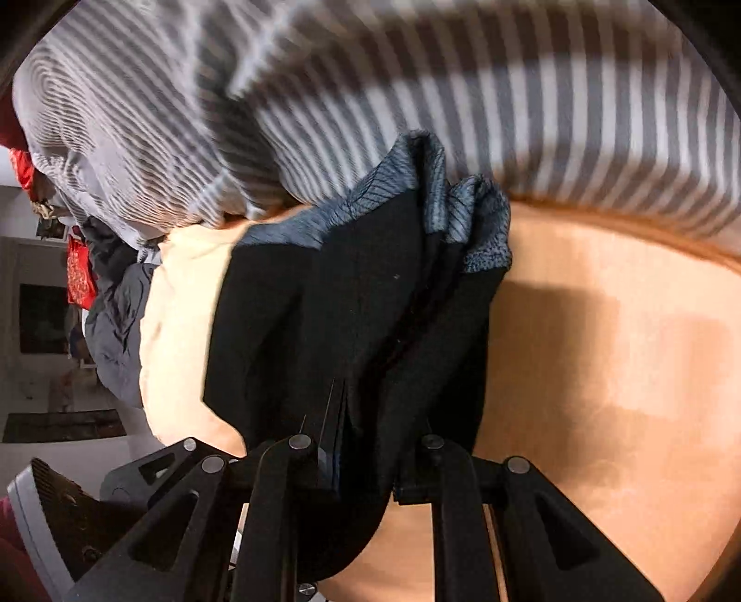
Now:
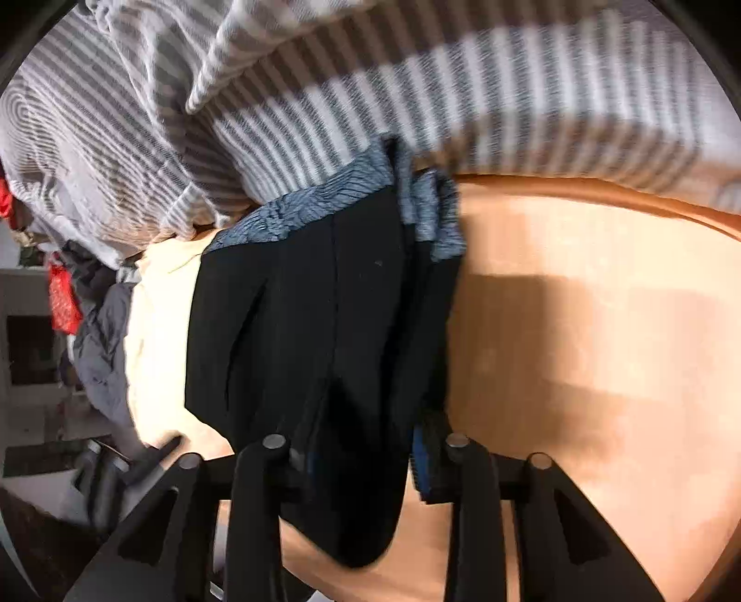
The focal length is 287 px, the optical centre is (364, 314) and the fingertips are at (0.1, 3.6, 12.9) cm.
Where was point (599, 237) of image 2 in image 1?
[636, 267]
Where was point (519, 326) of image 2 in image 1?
[553, 342]
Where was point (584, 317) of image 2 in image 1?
[612, 336]
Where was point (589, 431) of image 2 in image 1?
[602, 444]
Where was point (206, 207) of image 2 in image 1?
[239, 196]
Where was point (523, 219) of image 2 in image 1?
[570, 244]
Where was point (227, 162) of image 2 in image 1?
[267, 154]
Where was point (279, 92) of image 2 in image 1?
[337, 88]
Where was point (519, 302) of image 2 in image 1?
[556, 317]
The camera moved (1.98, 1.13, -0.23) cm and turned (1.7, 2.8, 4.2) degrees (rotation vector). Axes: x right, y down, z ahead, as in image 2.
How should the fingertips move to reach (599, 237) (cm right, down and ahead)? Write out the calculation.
Match in image 1: (636, 267)
Lens distortion: large, but it has little effect on this depth
Without the rotation = (636, 267) rotated by (-1.7, -2.8, -4.2) degrees = (606, 259)
Parallax in y = 259 - 237 = 22 px
Pixels from centre = 259 - 314 = -55 px
Depth = (focal length · move down - pixels from centre · move ahead) / parallax = (287 · 1.13 - (-55) · (-0.23)) / 22 = (324.31 - 12.65) / 22 = 311.66 / 22 = 14.2 cm
Right of the camera ≈ 16.2 cm
Down from the camera ≈ -5.3 cm
Offset = (right, down, depth) - fingertips = (16.2, -5.3, 14.2) - (0.1, 3.6, 12.9) = (16.1, -8.9, 1.3) cm
Between the fingers? no
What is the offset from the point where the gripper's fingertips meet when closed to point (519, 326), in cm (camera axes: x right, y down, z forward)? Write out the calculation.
Match in image 1: (553, 342)
Lens distortion: too large to triangulate
Estimated depth ≈ 17.4 cm
Right of the camera ≈ 10.5 cm
Down from the camera ≈ 0.8 cm
Offset = (right, down, depth) - fingertips = (10.5, 0.8, 17.4) - (0.1, 3.6, 12.9) = (10.4, -2.8, 4.5) cm
Between the fingers? no
